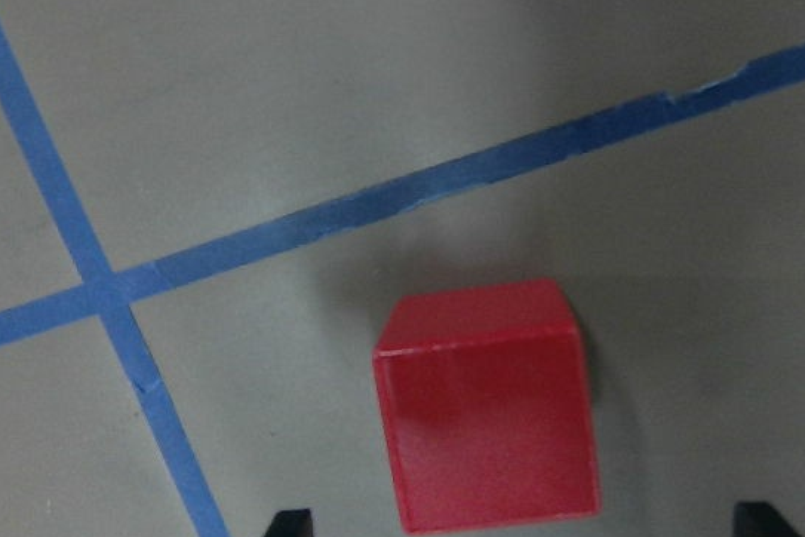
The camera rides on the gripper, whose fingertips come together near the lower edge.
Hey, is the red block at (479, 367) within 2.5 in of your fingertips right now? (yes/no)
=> Yes.
